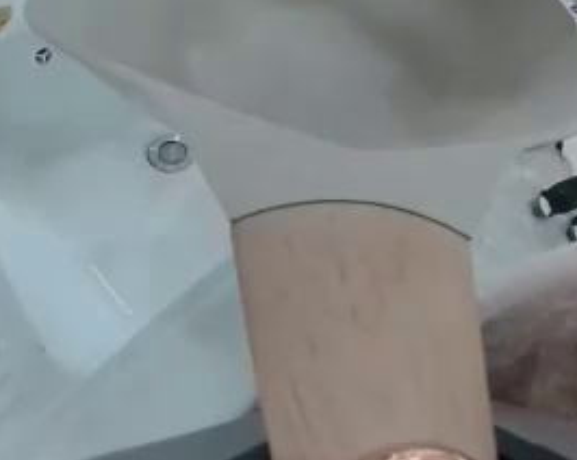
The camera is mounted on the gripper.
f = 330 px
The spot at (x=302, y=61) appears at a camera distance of 0.18 m.
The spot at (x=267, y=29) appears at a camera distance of 0.18 m.
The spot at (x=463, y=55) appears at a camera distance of 0.14 m.
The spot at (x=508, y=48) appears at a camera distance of 0.12 m.
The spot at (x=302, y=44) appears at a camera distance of 0.18 m.
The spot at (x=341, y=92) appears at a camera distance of 0.18 m.
